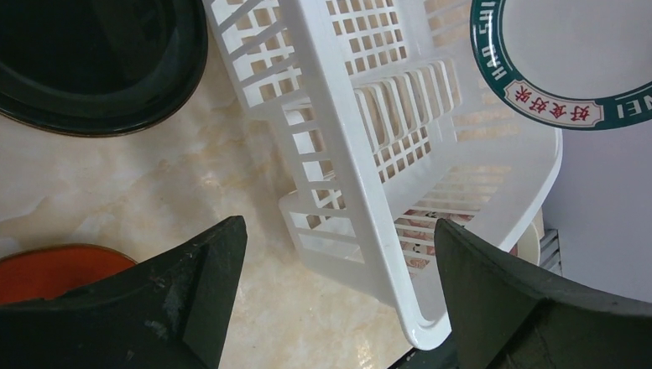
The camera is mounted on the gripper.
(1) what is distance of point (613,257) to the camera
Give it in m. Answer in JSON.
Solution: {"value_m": 0.705}
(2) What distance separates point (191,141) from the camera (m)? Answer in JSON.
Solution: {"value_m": 0.275}
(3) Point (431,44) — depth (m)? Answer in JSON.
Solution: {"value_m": 0.429}
